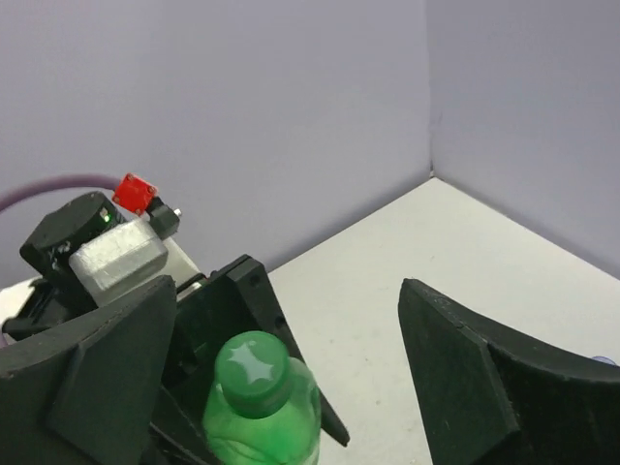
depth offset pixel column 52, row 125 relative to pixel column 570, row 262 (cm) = -20.5
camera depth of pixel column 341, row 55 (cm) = 74.7
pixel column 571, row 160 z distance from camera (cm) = 69.4
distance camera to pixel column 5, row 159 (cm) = 55.4
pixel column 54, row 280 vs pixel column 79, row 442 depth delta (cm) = 20.9
